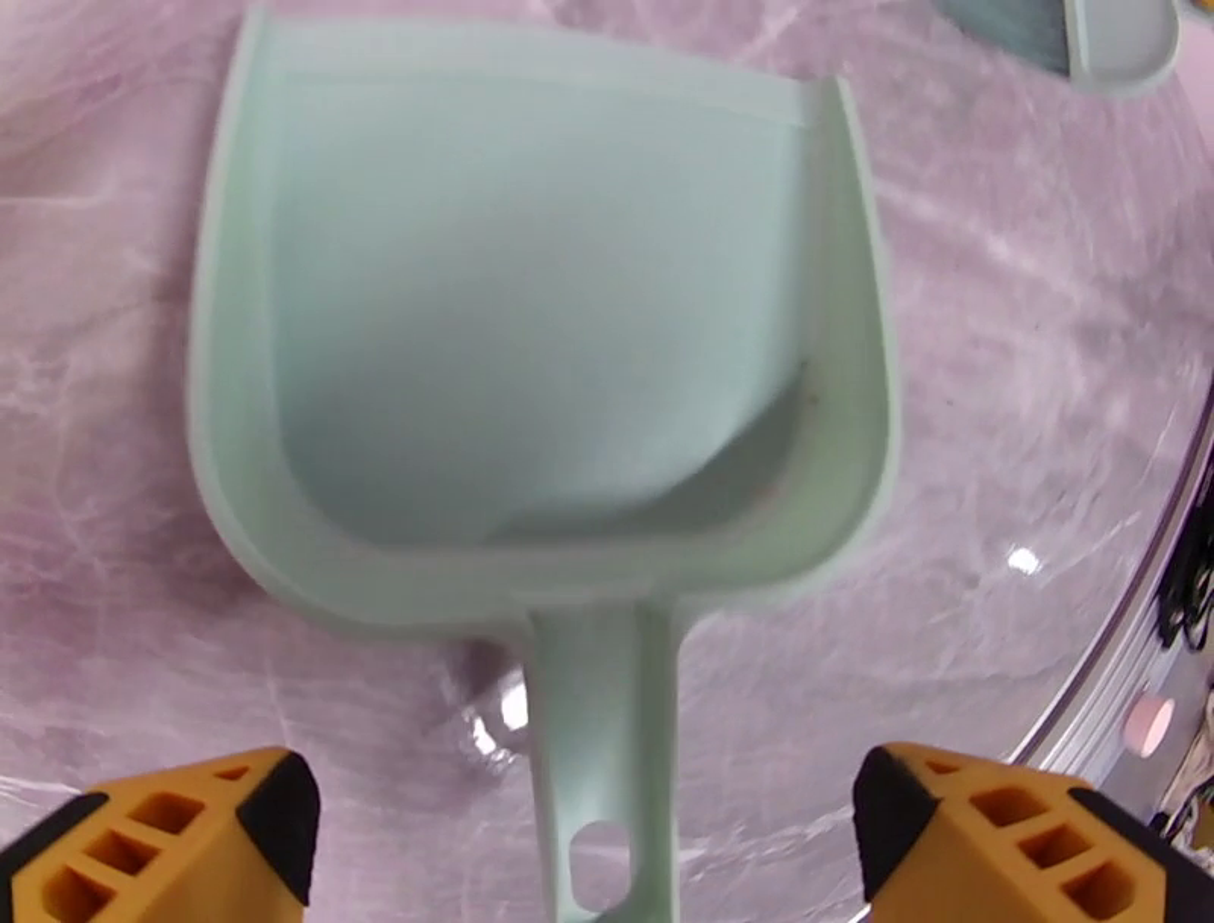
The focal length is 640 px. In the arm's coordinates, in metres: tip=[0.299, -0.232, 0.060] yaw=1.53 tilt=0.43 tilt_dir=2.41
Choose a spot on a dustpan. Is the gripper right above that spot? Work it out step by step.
Dustpan: at (540, 360)
Spot straight below the gripper: (534, 652)
Error right in the picture ≈ 0.002 m
Error up in the picture ≈ 0.065 m
Picture right, in the arm's axes = (cos(yaw), sin(yaw)) = (cos(1.53), sin(1.53)) = (0.041, 0.999)
Picture up, in the arm's axes = (-sin(yaw), cos(yaw)) = (-0.999, 0.041)
Move = error right × picture right + error up × picture up = 0.002 × (0.041, 0.999) + 0.065 × (-0.999, 0.041) = (-0.065, 0.005) m
Goal = tip + move = (0.299, -0.232) + (-0.065, 0.005) = (0.234, -0.227) m
Distance to move = √((-0.065)² + 0.005²) = 0.065 m
Lined up (within 0.02 m)? 0.065 ≥ 0.02, so no
